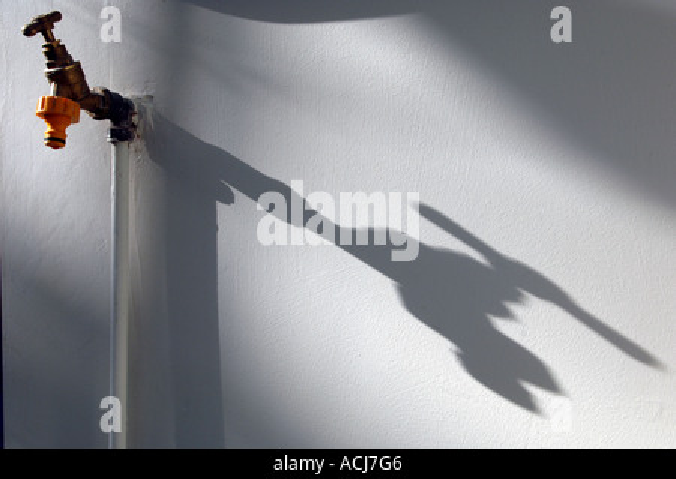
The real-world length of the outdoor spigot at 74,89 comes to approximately 5.8 inches.
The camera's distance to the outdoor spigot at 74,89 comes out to 28.1 inches.
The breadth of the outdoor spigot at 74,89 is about 2.3 inches.
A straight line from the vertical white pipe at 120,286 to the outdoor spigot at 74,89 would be 8.0 inches long.
